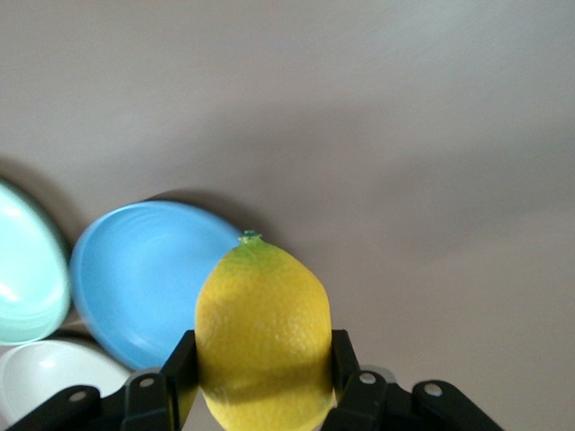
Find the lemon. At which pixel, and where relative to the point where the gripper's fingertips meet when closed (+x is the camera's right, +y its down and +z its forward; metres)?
(262, 333), offset (0.001, -0.016, -0.034)

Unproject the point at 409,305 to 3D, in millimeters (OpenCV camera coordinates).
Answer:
(107, 79, 309)

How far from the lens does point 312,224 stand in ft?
0.973

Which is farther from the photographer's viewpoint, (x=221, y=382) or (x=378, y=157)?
(x=378, y=157)

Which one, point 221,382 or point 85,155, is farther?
point 85,155

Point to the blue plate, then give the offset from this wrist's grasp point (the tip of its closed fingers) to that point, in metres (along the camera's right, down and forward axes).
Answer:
(145, 274), offset (-0.129, -0.004, 0.171)

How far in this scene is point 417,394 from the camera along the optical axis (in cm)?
10.4

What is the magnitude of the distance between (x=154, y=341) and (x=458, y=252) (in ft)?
1.006

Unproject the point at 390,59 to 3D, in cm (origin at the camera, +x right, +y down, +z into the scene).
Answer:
(7.1, -11.1, 24.3)

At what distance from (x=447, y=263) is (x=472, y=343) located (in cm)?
8.6

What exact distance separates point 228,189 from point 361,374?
0.213 m

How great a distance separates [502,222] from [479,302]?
74 millimetres

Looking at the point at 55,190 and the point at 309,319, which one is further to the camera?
the point at 55,190

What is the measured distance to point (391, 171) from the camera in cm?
27.0

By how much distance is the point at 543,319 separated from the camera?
0.293m

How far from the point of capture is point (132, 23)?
0.263m

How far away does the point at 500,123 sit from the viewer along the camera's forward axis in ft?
0.805

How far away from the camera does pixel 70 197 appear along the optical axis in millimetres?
328

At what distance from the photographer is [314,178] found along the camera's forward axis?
28.2 cm
